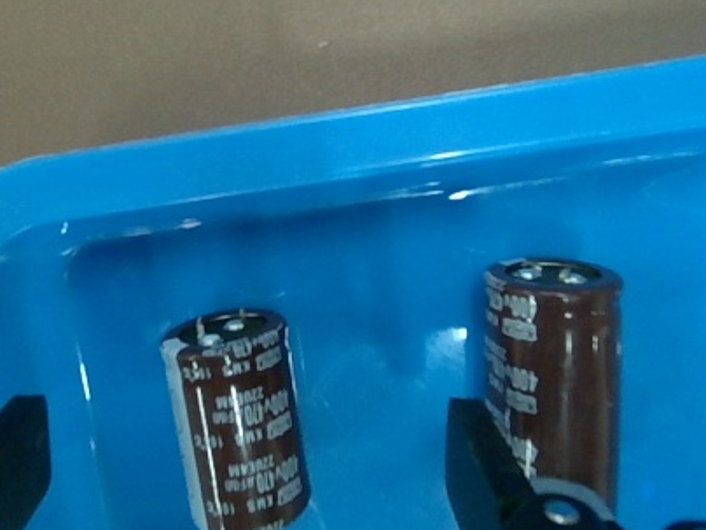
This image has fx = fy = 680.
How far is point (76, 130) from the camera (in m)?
0.17
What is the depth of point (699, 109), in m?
0.13
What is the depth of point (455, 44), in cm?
16.6
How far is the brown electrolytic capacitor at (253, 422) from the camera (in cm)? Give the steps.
Physical size ≈ 2.8 cm
Endpoints: (177, 435), (297, 415)
Apparent size = √((297 - 177)² + (435 - 415)²) = 122 px
Depth = focal length · physical size / apparent size = 680 · 2.8 / 122 = 15.6 cm
